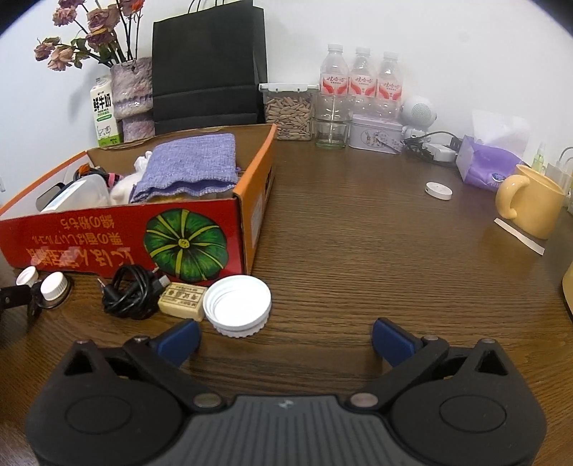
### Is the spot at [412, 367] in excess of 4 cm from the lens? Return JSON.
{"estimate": true}

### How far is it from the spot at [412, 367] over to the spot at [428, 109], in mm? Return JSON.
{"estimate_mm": 607}

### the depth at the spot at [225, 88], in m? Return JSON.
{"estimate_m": 0.461}

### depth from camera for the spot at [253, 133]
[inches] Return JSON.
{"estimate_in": 12.8}

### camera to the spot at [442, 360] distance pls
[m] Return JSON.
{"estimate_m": 0.074}

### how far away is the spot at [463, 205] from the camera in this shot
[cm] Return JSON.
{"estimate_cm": 30.6}

